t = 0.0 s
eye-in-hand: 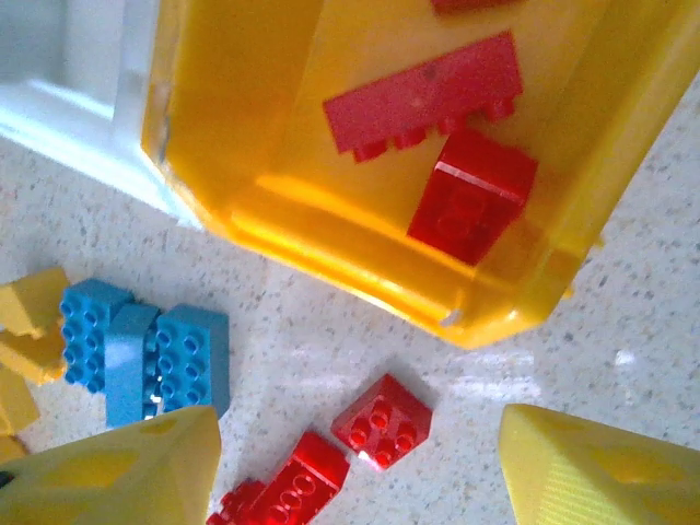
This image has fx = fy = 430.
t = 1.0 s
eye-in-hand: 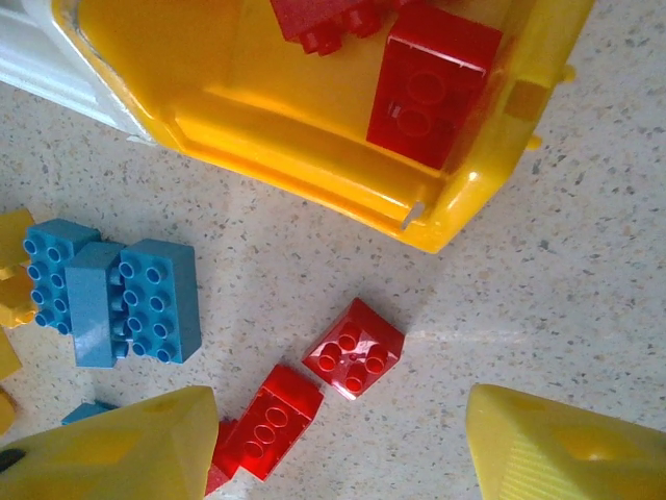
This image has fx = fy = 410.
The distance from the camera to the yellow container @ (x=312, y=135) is 5.7 in.
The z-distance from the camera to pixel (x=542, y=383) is 7.4 in.
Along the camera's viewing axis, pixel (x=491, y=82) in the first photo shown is 5.2 in out.
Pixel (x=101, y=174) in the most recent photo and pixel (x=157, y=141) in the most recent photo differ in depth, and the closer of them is pixel (x=157, y=141) in the most recent photo.
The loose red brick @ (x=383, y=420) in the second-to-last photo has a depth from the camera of 7.9 in.
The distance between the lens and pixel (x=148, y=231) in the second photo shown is 8.8 in.
